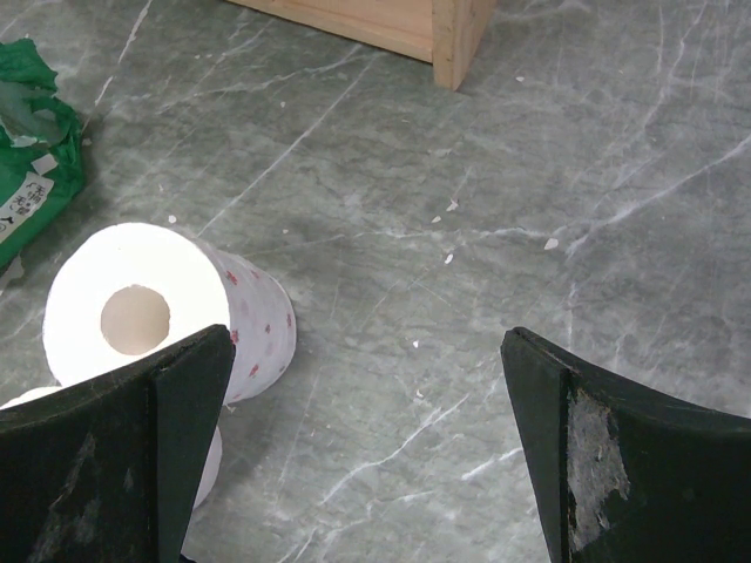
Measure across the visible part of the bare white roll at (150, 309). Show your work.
True size ≈ 14.8 cm
Endpoints: (48, 298), (294, 325)
Size in the image = √((294 − 48)² + (325 − 298)²) = 247 px
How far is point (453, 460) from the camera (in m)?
0.323
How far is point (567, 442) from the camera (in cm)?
10.1
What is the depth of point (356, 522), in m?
0.324
